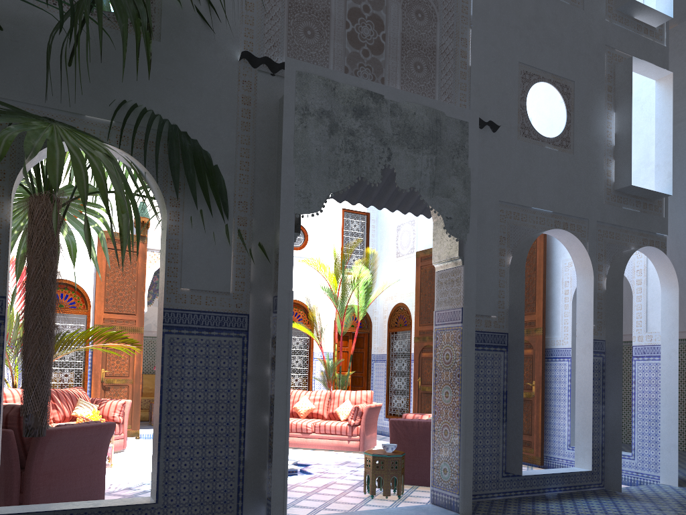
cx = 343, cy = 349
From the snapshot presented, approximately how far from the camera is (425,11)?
146 inches

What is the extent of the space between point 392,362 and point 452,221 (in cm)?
524

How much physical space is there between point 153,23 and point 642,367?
4.36 meters

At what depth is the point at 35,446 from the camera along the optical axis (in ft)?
10.4

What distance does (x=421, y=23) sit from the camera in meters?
3.70

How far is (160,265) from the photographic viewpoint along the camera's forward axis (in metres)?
2.91

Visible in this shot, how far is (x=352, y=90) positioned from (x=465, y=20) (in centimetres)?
131

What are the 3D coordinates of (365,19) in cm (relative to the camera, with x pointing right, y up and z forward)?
(13, 198, 351)

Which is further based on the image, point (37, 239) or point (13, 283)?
point (13, 283)

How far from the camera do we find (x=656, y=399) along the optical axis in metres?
4.79

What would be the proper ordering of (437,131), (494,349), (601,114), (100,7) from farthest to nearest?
(601,114) → (494,349) → (437,131) → (100,7)

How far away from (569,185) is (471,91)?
1.02m

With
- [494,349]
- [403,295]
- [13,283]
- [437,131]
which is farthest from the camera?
[403,295]

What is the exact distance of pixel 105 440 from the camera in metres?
3.67

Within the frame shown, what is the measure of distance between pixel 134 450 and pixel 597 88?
556 centimetres

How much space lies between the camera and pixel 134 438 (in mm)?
7218

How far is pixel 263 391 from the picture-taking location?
125 inches

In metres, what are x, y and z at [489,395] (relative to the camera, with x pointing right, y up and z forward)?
(0.97, -0.30, 3.88)

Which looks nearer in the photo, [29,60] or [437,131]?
[29,60]

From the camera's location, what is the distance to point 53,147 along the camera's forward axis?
91.0 inches

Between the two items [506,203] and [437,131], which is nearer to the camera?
[437,131]

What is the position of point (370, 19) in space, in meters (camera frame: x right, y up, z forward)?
(0.16, 1.98, 3.52)

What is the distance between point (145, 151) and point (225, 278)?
0.72 meters
